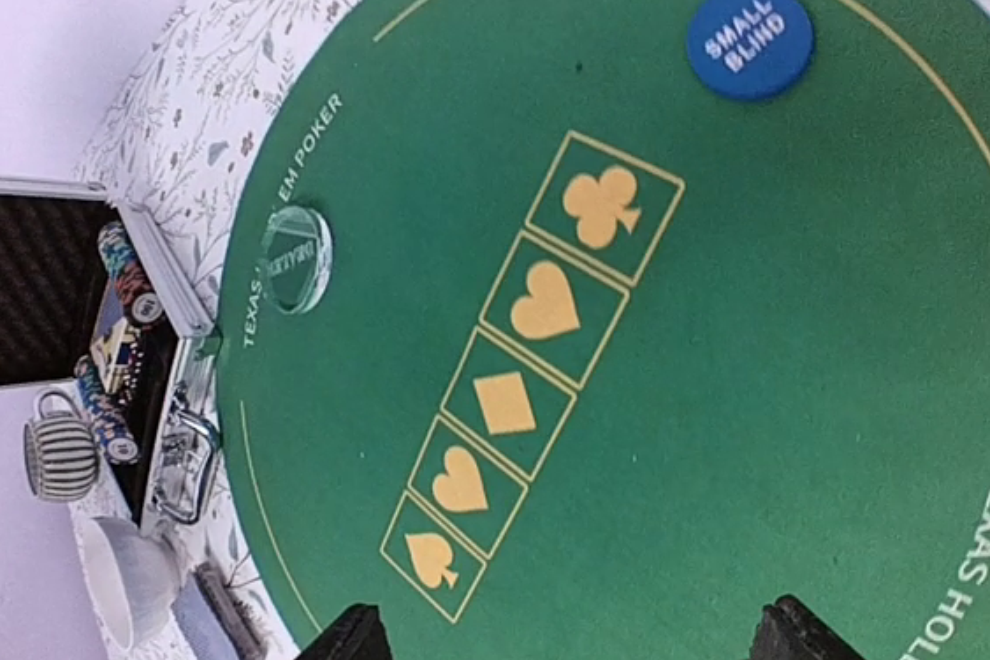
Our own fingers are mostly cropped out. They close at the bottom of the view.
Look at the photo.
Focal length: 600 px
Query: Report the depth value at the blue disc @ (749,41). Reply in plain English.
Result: 19.6 centimetres.
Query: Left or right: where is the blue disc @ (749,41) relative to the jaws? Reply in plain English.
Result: That's right.
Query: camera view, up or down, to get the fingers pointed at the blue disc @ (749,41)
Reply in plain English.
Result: Nudge it up.
